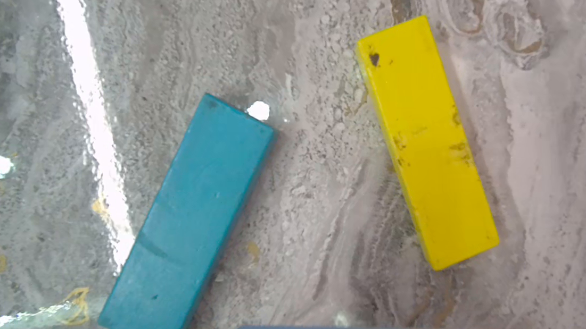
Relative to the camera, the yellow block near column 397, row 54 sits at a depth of 136mm.
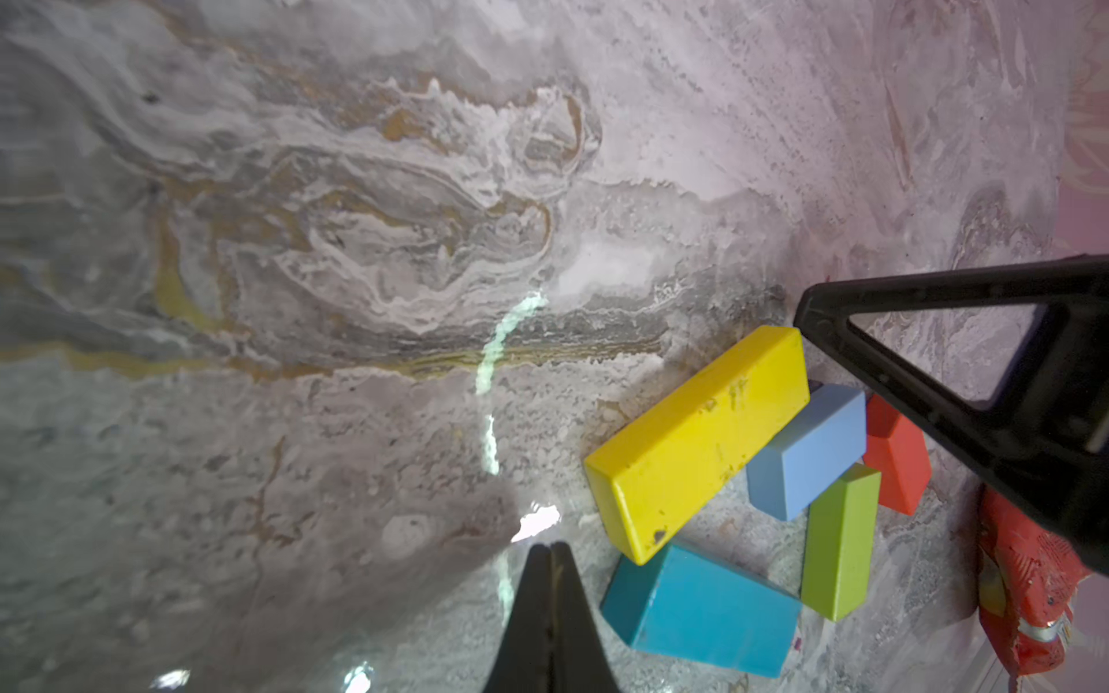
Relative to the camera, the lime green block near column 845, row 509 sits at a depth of 169mm.
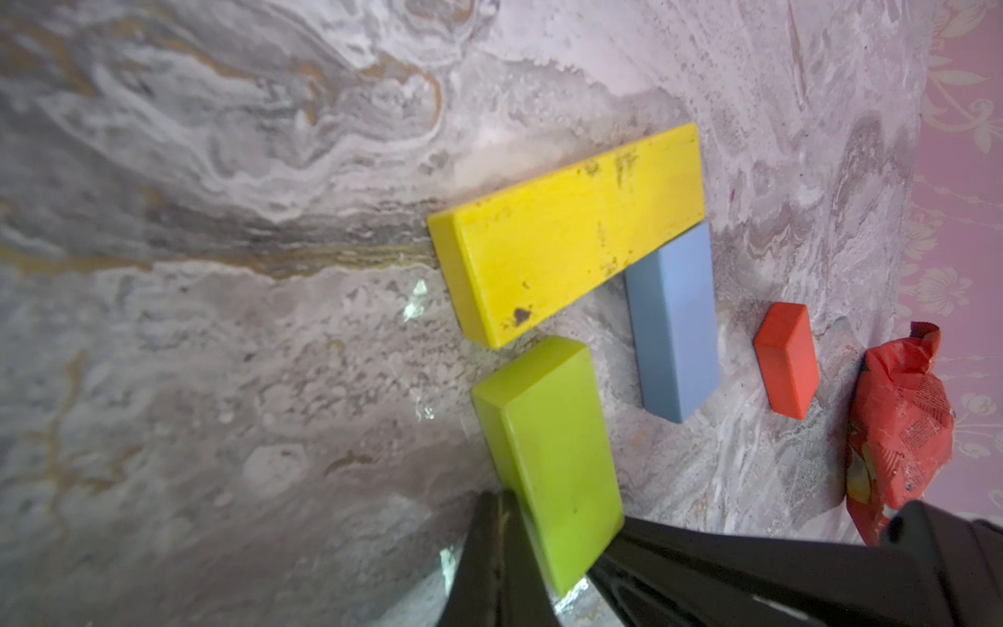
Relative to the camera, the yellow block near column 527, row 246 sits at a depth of 77mm.
